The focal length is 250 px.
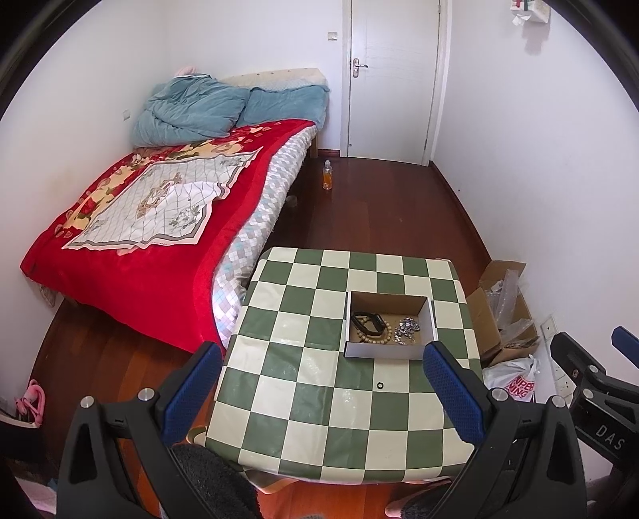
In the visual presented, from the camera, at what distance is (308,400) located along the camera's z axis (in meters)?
0.43

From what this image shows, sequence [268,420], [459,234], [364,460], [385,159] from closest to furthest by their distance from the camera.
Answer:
[364,460] < [268,420] < [459,234] < [385,159]

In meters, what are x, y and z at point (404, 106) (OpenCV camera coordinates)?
(0.797, -1.577, 1.868)

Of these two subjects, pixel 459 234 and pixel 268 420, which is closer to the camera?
pixel 268 420

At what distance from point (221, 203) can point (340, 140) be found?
1.86 metres

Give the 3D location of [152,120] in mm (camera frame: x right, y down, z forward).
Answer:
(-1398, -1242, 1372)

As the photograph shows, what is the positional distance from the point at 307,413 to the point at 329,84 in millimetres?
2431

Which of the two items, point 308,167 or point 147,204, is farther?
point 308,167

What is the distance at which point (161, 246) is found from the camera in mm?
631

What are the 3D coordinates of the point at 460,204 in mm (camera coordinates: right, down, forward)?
(1093, -525, 1654)

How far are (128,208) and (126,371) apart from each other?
2.584ft

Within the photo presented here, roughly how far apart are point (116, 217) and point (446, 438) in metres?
1.45

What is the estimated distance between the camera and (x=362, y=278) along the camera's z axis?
64.0 centimetres

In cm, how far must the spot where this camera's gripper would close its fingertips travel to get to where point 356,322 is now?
41.2

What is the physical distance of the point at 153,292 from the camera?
58.6 cm

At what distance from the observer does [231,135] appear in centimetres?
155.1

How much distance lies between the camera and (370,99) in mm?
1865

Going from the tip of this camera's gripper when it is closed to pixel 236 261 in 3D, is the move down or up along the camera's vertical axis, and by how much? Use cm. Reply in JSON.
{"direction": "up", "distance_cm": 6.1}

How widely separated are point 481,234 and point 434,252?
15.26 inches

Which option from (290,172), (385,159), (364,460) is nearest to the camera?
(364,460)

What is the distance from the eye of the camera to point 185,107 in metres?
1.45

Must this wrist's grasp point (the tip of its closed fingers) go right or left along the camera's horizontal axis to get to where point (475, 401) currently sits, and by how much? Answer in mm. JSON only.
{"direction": "right", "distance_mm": 55}

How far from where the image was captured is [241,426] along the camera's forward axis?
382 mm

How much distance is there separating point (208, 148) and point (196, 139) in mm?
285

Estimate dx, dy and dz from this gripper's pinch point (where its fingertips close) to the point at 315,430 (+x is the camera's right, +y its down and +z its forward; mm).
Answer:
(-11, 261, 255)

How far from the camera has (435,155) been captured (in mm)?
2121
